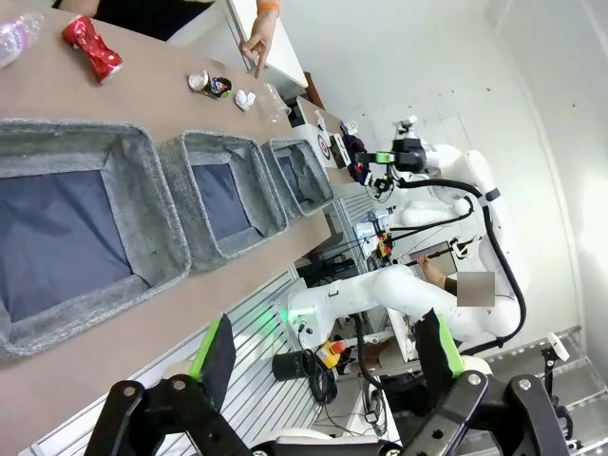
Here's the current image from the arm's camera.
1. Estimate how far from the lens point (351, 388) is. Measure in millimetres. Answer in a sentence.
It's roughly 1170 mm from the lens.
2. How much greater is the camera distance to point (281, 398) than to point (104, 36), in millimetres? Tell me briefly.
Roughly 403 mm farther from the camera.
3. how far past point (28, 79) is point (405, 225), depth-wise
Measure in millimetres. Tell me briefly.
Around 1696 mm deeper.
